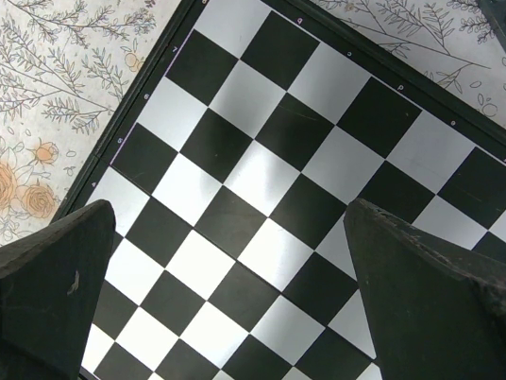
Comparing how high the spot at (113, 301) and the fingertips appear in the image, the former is lower.
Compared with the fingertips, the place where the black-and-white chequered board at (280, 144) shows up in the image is higher.
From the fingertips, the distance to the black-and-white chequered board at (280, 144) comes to 0.112 metres.
